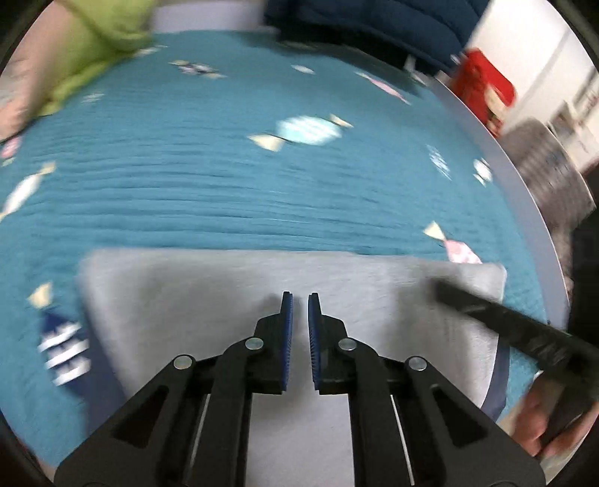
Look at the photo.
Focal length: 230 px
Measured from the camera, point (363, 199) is 285mm away.
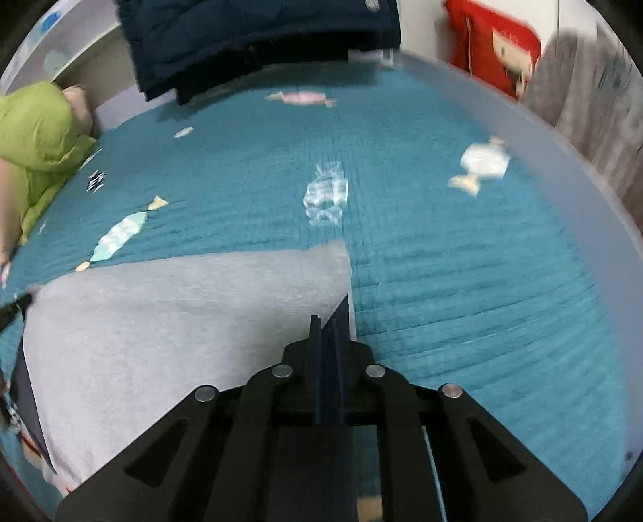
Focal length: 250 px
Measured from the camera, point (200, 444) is 45mm away.
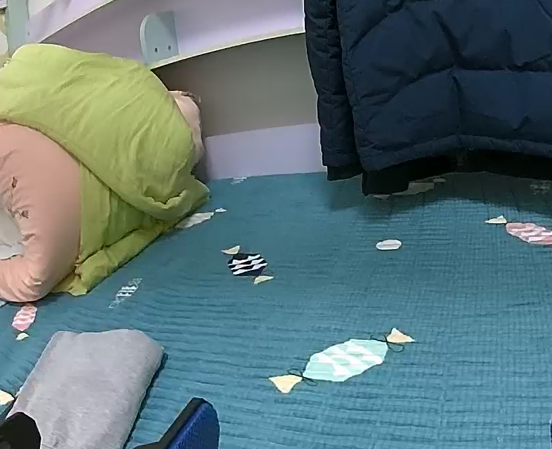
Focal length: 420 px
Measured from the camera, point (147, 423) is 459mm away.
